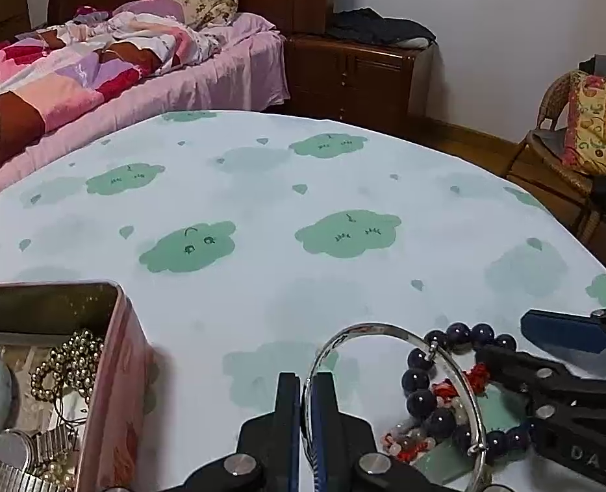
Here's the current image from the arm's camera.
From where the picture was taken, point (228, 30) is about 139.0 centimetres away.
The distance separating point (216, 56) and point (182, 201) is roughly 117.1 centimetres.
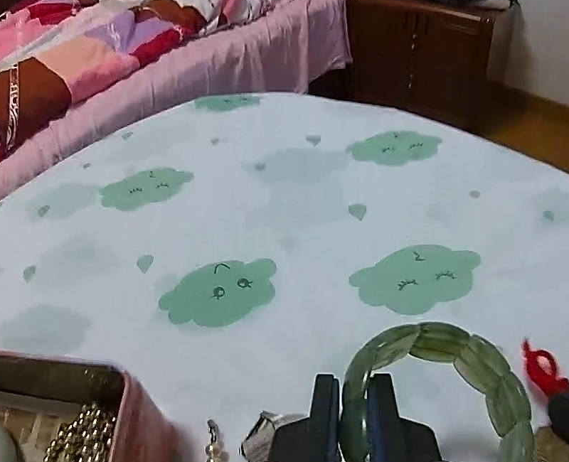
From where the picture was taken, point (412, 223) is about 25.4 centimetres away.
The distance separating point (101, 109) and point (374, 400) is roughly 91.3 centimetres.
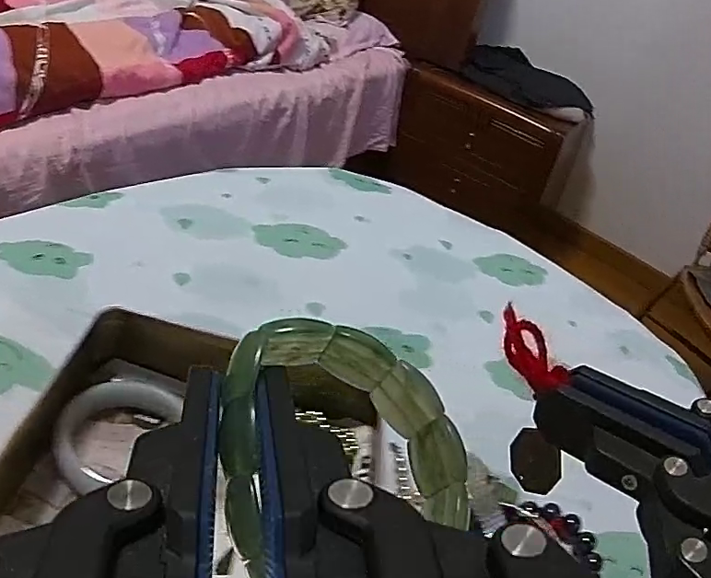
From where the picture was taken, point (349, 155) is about 160.6 centimetres away.
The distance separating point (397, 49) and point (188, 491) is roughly 179.7 centimetres.
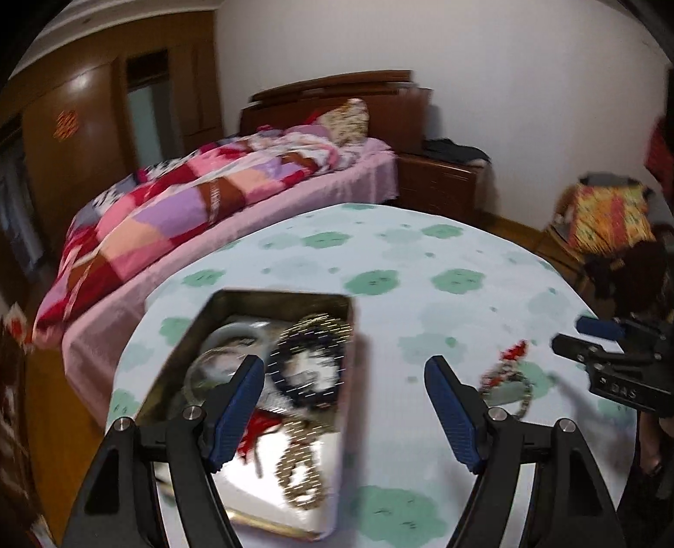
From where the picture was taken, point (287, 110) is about 202.0 centimetres away.
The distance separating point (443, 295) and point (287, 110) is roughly 234.8 centimetres.
